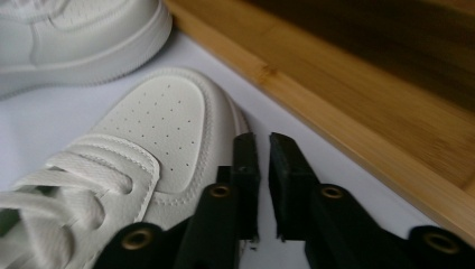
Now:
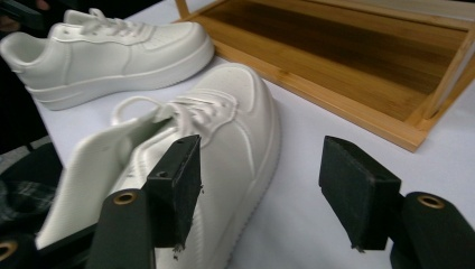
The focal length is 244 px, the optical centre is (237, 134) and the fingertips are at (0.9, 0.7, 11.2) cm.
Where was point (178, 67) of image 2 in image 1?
[116, 55]
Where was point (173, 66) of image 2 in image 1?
[107, 54]
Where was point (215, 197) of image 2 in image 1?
out of view
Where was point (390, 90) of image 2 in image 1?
[440, 116]
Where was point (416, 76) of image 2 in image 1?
out of view
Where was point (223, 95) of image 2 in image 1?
[135, 156]
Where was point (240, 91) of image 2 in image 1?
[175, 137]
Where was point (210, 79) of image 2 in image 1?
[131, 102]
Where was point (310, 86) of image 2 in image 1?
[308, 101]
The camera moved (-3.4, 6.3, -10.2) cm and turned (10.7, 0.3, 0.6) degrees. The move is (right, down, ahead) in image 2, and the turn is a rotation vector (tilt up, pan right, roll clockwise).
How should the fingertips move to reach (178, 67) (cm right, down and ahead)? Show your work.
In image 1: (116, 55)
Lens distortion: small
Corrected for the turn = (116, 55) rotated by (-10.7, -0.3, -0.6) degrees = (119, 104)
Parallax in x = 119 - 178 = -59 px
Pixels from centre = 119 - 237 = -118 px
Depth = (focal length × move right - pixels from centre × move ahead) / parallax = (244 × (-3.4) - (-118) × (-10.2)) / (-59) = (-829.6 - 1203.6) / (-59) = -2033.2 / (-59) = 34.5 cm
Right of the camera = (x - centre x) × depth / focal length = (178 - 237) × 34.5 / 244 = -8.3 cm
Down from the camera = (y - centre y) × depth / focal length = (67 - 134) × 34.5 / 244 = -9.5 cm
Offset = (right, down, depth) - fingertips = (-8.3, -9.5, 34.5) - (0.9, 0.7, 11.2) = (-9.2, -10.2, 23.3) cm
If I closed now, would that point be between the fingertips? no
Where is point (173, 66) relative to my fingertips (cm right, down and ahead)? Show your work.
In image 1: (107, 54)
Lens distortion: small
Corrected for the turn = (107, 54) rotated by (-10.7, -0.3, -0.6) degrees = (110, 103)
Parallax in x = 110 - 173 = -63 px
Pixels from centre = 110 - 237 = -127 px
Depth = (focal length × move right - pixels from centre × move ahead) / parallax = (244 × (-3.4) - (-127) × (-10.2)) / (-63) = (-829.6 - 1295.4) / (-63) = -2125 / (-63) = 33.7 cm
Right of the camera = (x - centre x) × depth / focal length = (173 - 237) × 33.7 / 244 = -8.8 cm
Down from the camera = (y - centre y) × depth / focal length = (66 - 134) × 33.7 / 244 = -9.4 cm
Offset = (right, down, depth) - fingertips = (-8.8, -9.4, 33.7) - (0.9, 0.7, 11.2) = (-9.7, -10.1, 22.5) cm
If I closed now, would that point be between the fingertips? no
